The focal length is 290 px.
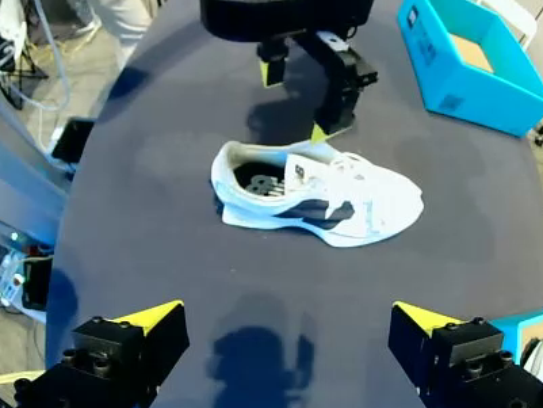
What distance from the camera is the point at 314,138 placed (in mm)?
250

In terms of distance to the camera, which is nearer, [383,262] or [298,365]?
[298,365]

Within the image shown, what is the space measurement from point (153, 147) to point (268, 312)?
1.039 ft

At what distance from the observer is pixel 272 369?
328mm

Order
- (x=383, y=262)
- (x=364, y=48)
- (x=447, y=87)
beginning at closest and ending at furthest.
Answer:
(x=383, y=262) < (x=447, y=87) < (x=364, y=48)

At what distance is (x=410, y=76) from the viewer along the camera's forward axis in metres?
0.52

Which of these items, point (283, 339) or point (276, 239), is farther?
point (276, 239)

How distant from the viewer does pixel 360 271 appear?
37.7cm

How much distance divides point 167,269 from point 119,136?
0.841ft

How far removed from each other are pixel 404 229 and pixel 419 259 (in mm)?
52

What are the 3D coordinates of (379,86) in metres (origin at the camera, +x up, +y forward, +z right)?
(0.236, 0.506, 0.213)

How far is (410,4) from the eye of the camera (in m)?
0.52

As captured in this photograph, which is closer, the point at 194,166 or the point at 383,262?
the point at 383,262

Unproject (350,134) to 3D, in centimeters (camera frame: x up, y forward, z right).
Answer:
(11.7, 45.8, 13.1)

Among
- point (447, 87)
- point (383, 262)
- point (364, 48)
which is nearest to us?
point (383, 262)

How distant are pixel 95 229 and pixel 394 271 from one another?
45.9 centimetres

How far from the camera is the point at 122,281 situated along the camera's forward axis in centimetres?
36.2

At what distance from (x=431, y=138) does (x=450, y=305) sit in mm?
302

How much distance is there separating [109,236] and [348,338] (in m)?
0.38

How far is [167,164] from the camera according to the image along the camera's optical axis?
0.43 meters

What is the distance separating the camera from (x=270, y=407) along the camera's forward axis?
30.8 cm

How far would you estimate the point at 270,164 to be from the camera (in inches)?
14.52

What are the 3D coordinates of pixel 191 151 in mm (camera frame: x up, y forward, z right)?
(84, 439, -128)
